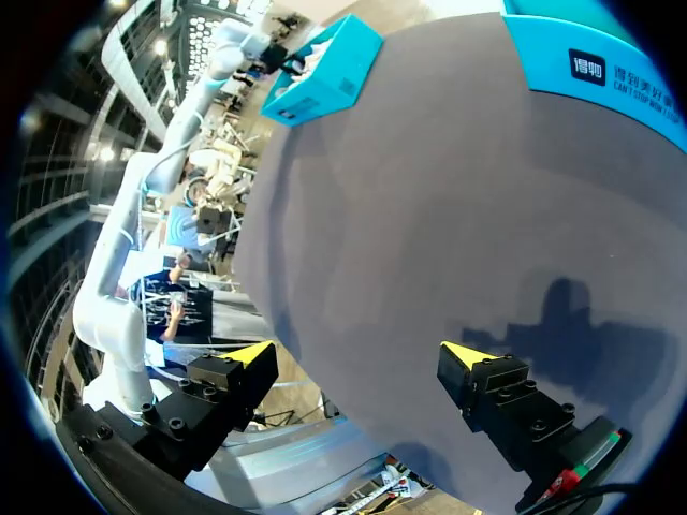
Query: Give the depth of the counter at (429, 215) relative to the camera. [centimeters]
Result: 30.8 centimeters.
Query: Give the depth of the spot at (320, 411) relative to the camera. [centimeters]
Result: 156.6 centimeters.
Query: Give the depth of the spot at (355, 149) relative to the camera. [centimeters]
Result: 43.7 centimeters.
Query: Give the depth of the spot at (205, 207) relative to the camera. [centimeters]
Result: 210.4 centimeters.
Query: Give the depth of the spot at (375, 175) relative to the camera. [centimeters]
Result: 39.0 centimeters.
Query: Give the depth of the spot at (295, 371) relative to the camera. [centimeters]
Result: 188.5 centimeters.
